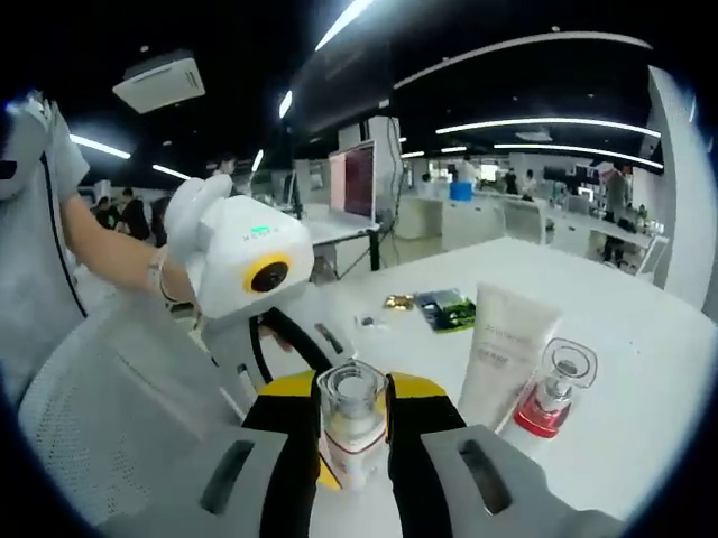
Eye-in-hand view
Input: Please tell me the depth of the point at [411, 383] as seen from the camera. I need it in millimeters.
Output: ~97 mm.
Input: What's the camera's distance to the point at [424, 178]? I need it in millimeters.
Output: ~4746 mm.
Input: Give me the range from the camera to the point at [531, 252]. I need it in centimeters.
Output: ~75.2 cm.
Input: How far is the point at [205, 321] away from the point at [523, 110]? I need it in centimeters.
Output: ~502.3 cm.
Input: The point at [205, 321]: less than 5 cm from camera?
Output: Nope.
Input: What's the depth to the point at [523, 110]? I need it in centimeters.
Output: ~274.9 cm.
